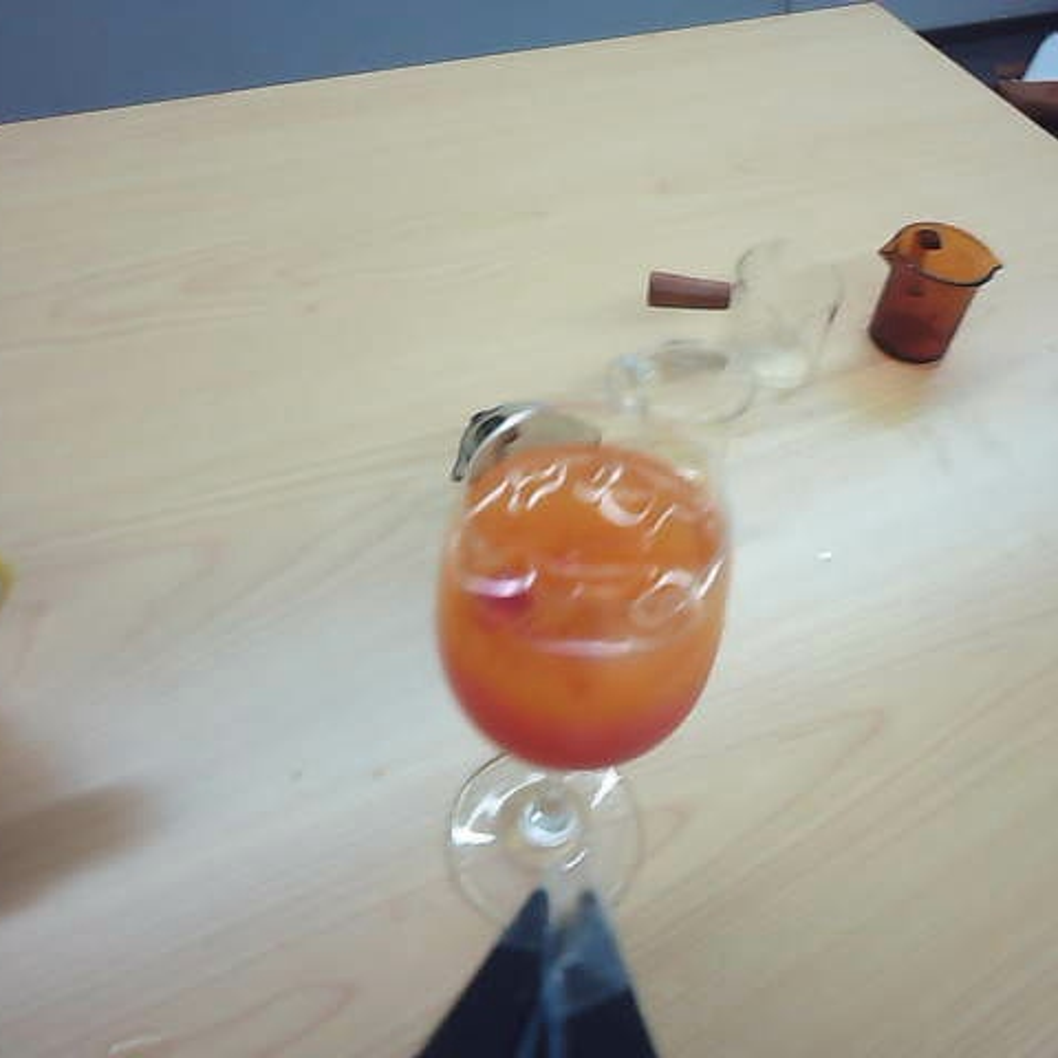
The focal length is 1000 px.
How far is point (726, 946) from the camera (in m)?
0.37
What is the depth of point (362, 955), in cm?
35.2
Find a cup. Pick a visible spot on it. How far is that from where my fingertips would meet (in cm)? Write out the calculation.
Where the fingertips would meet: pixel (558, 932), depth ~ 9.5 cm
Cup: pixel (937, 263), depth ~ 58.5 cm
Ahead = object depth - fingertip depth = 58.5 - 9.5 = 49.0 cm
Right of the fingertips ~ 17.4 cm
Down from the fingertips ~ -19.4 cm
Distance = sqrt(ahead**2 + right**2 + down**2) = sqrt(49.0**2 + 17.4**2 + (-19.4)**2) = 55.5 cm
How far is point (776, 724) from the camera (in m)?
0.43
